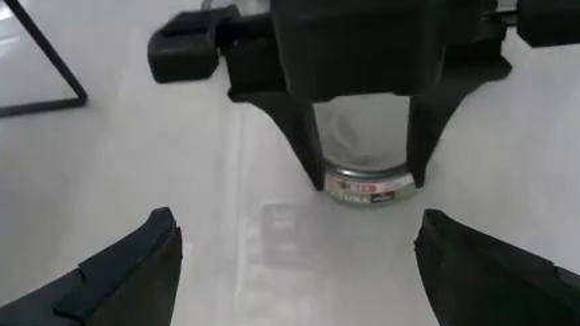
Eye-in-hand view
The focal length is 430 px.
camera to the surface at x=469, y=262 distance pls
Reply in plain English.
Maybe 3.4 inches.

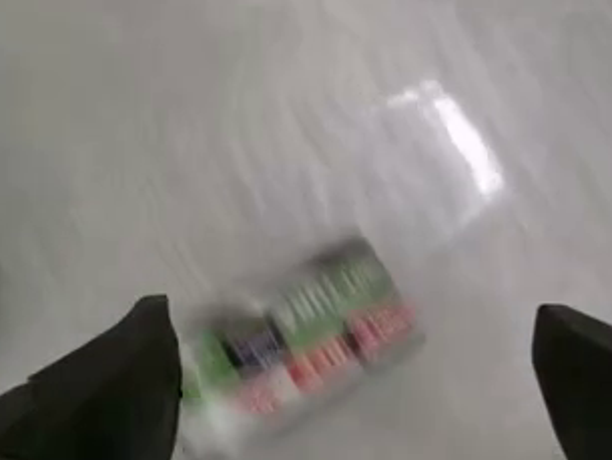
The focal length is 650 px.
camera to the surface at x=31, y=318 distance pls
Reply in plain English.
Maybe 9.7 inches.

